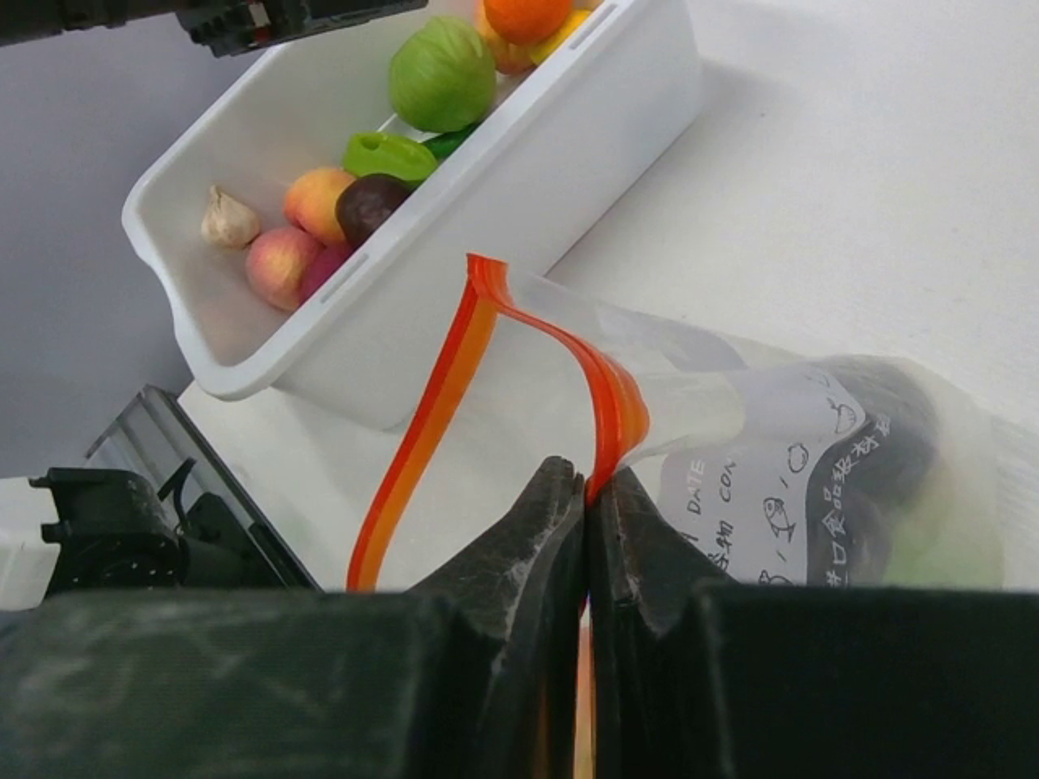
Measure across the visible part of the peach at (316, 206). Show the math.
True size ≈ 5.9 cm
Endpoints: (312, 234), (323, 168)
Size in the image = sqrt((323 - 312)^2 + (234 - 168)^2) = 67 px
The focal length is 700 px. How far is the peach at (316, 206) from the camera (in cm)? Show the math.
Distance from the camera = focal length * true size / size in the image = 700 * 5.9 / 67 = 61.6 cm
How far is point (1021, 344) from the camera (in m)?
0.372
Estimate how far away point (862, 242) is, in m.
0.439
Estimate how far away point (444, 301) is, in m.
0.465
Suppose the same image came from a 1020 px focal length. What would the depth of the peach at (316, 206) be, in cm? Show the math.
Distance from the camera = focal length * true size / size in the image = 1020 * 5.9 / 67 = 89.8 cm
